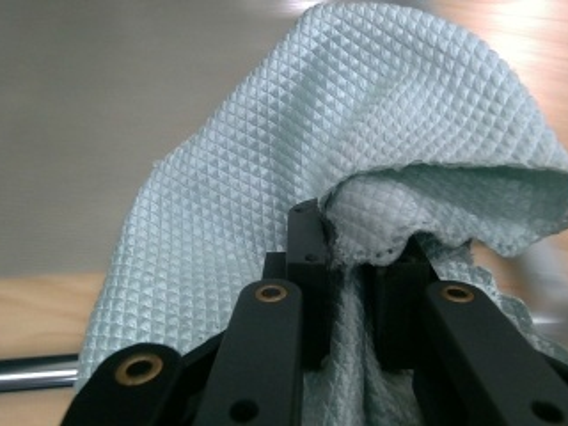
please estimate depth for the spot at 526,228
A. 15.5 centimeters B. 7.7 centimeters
B. 7.7 centimeters
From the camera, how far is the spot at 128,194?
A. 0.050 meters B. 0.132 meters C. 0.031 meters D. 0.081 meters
B. 0.132 meters
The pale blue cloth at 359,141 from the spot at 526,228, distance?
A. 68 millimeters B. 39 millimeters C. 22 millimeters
B. 39 millimeters
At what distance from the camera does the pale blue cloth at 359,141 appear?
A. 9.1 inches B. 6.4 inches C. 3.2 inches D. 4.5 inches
C. 3.2 inches
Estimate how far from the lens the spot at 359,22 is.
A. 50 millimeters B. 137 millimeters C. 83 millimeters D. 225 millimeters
C. 83 millimeters
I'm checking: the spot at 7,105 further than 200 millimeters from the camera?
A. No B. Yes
A. No
